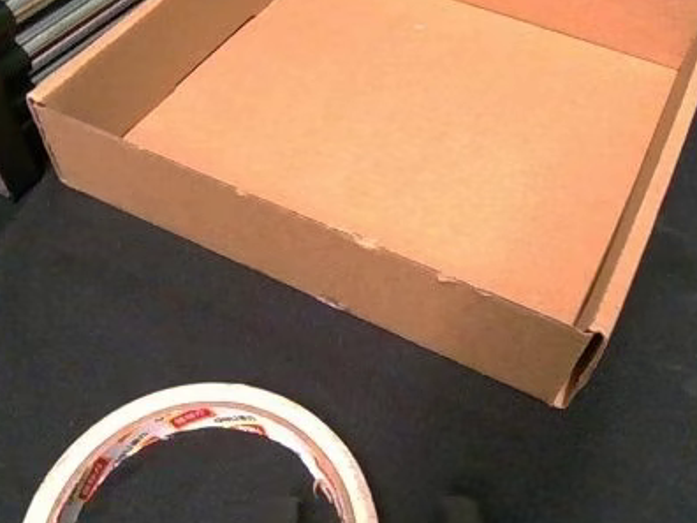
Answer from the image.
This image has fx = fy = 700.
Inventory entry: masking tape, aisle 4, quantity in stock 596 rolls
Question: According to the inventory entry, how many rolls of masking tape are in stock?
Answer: 596 rolls

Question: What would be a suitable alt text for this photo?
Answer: An open, empty cardboard box sits on a dark surface near a roll of tape.

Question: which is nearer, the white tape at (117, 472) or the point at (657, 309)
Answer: The white tape at (117, 472) is nearer.

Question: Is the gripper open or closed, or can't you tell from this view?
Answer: It can't be told from this view

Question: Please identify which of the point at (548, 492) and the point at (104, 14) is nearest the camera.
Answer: I'd say the point at (548, 492).

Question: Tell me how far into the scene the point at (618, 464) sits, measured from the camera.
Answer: Looks like 7.7 inches.

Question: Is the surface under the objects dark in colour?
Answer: Yes, it is dark

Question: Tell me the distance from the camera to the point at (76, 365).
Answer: Maybe 8.4 inches.

